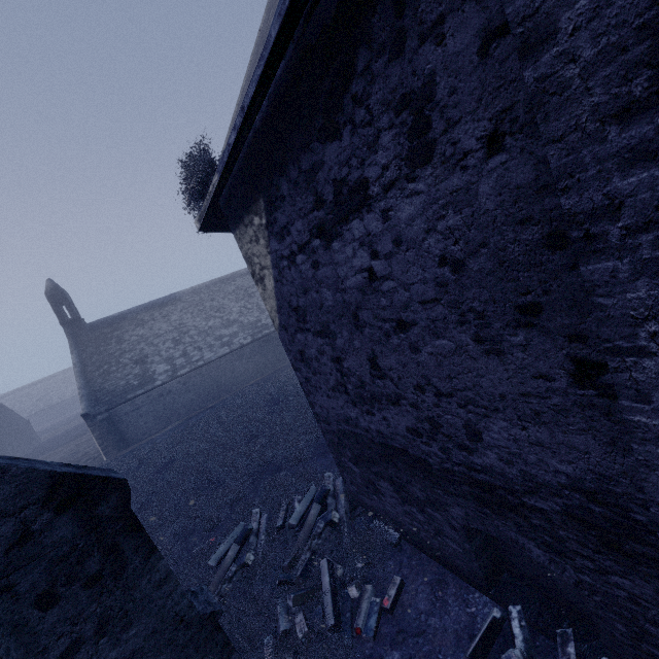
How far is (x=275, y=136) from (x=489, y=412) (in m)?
4.00

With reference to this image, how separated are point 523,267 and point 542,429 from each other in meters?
1.46

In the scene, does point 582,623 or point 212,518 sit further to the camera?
point 212,518

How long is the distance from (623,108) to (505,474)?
3299 millimetres

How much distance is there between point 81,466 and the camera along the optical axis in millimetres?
3459

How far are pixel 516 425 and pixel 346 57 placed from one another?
355 cm

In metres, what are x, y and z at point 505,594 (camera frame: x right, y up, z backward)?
(2.45, -3.70, -4.59)

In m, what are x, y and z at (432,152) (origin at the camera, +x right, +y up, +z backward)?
(0.79, 1.35, -2.51)

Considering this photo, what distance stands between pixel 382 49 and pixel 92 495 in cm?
453

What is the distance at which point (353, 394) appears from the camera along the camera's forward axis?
5324 millimetres

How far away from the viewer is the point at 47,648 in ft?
8.92

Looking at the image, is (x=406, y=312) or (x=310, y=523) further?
(x=310, y=523)

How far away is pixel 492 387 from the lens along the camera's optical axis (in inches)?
120

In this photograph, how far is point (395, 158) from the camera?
2.79 metres

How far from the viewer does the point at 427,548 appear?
563 cm

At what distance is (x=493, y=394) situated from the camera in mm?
3076

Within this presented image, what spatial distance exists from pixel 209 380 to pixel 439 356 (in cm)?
2349

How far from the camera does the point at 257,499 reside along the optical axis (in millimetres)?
9148

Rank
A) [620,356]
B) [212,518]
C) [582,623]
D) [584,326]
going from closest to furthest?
1. [620,356]
2. [584,326]
3. [582,623]
4. [212,518]

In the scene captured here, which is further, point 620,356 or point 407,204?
point 407,204

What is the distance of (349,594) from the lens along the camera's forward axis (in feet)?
17.8

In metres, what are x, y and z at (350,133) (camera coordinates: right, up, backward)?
(0.20, 1.84, -3.08)

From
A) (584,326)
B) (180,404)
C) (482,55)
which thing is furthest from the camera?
(180,404)
